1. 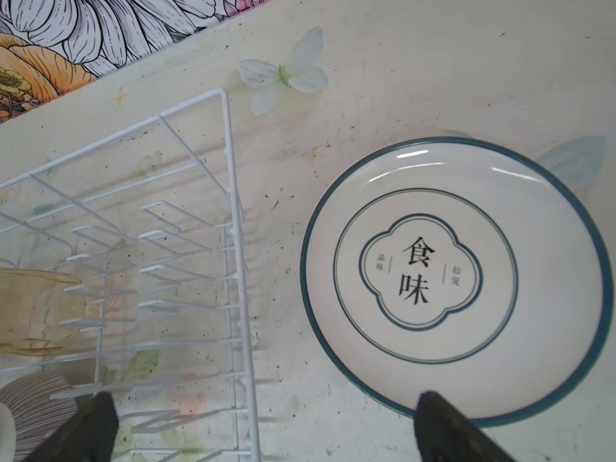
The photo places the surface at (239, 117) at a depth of 14 in.
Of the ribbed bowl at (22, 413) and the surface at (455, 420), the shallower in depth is the surface at (455, 420).
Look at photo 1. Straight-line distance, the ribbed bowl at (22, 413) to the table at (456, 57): 19 in.
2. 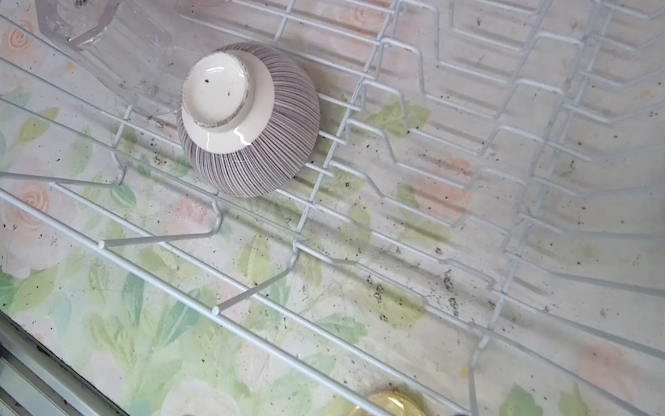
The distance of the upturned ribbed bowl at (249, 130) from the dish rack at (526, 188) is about 8 in.
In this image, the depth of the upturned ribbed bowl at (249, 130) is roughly 10 in.
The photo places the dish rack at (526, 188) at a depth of 11 in.
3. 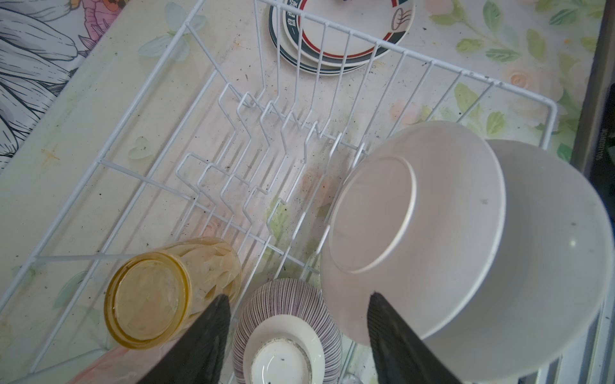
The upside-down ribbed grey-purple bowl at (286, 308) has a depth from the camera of 8 in.
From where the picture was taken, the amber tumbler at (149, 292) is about 6 in away.
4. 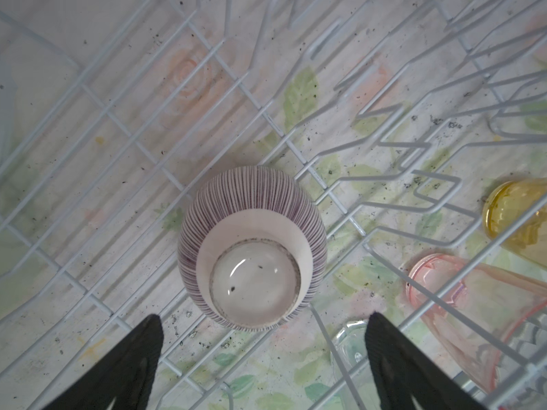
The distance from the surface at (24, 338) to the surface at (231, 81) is 11 in.
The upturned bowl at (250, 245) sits 5 in from the camera.
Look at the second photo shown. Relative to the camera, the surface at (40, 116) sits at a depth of 15 in.
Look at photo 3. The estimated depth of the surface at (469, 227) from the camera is 4 in.
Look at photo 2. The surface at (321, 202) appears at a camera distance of 12 in.
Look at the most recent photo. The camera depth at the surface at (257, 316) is 5 in.
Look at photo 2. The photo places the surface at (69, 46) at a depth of 10 in.
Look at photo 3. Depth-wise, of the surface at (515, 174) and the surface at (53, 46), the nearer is the surface at (515, 174).
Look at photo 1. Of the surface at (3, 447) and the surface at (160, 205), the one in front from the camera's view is the surface at (3, 447).
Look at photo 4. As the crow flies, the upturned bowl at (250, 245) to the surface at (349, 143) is 5 in.
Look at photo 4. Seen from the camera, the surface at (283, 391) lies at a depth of 9 in.
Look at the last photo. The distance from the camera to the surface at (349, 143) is 8 in.
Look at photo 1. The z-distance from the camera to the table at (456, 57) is 12 in.
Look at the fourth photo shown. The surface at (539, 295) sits 6 in from the camera.
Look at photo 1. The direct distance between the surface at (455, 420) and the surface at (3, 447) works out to 13 in.
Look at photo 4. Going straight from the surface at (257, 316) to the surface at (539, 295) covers 7 in.
